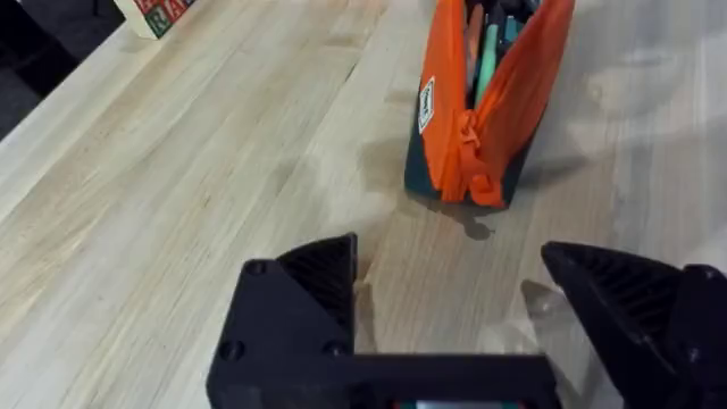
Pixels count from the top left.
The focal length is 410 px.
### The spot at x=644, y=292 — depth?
The depth is 6.4 inches.

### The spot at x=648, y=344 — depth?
The depth is 5.5 inches.

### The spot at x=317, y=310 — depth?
The depth is 5.4 inches.

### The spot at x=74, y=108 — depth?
The depth is 16.8 inches.

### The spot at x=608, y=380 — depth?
The depth is 8.7 inches.

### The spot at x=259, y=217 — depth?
The depth is 12.4 inches.

